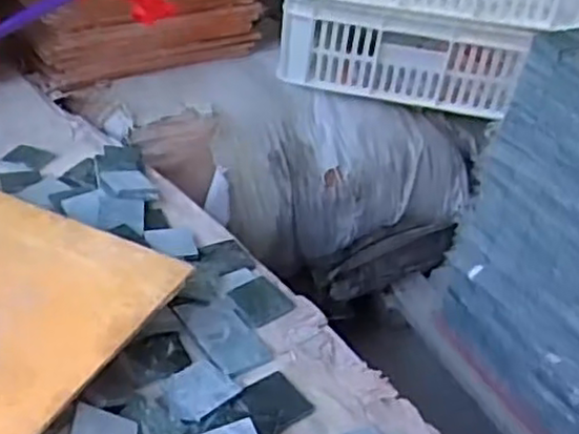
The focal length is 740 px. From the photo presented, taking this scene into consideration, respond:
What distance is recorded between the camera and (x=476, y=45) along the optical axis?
42.89 inches

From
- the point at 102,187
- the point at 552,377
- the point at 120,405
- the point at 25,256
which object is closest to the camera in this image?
the point at 120,405

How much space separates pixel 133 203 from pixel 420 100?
568mm

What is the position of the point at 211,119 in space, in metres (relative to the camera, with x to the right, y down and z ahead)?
(-0.115, -0.140, 1.078)

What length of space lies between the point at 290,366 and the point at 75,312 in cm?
19.1

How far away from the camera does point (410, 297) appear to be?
4.459 ft

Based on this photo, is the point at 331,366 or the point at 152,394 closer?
the point at 152,394

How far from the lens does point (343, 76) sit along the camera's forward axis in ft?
3.851

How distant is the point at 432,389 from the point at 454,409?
0.207 feet

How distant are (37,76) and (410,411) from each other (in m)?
0.784

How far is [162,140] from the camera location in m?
1.043

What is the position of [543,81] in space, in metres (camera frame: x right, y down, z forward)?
(0.312, -0.166, 0.962)

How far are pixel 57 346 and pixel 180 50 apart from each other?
0.717 meters

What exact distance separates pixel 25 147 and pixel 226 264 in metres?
0.344

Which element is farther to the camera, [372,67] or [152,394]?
[372,67]

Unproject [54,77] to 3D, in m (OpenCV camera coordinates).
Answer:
(-0.354, -0.207, 1.095)

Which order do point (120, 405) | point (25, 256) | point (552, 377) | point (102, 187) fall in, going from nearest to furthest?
point (120, 405) → point (25, 256) → point (102, 187) → point (552, 377)

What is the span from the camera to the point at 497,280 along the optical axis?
1.130 m

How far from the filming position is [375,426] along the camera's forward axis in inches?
23.46

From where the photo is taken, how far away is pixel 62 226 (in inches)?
26.48

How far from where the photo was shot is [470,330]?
1248mm

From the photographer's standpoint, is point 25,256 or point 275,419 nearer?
point 275,419

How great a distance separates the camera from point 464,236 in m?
1.173
